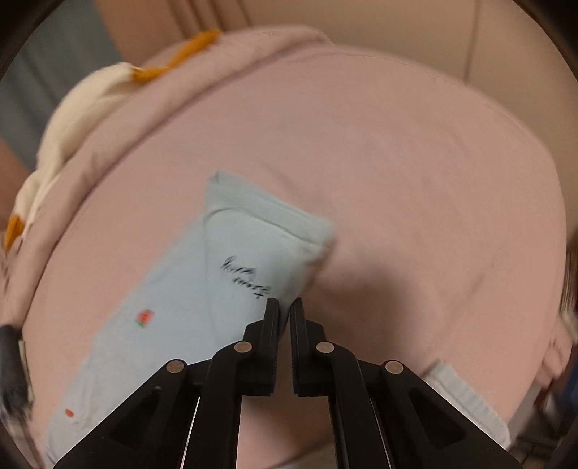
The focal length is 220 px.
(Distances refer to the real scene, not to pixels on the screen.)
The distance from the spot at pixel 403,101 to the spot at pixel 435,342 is 256 mm.
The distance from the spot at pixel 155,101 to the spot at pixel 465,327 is 611 mm.
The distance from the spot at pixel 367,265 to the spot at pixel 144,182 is 295 mm.
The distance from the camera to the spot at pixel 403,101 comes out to 200 mm.
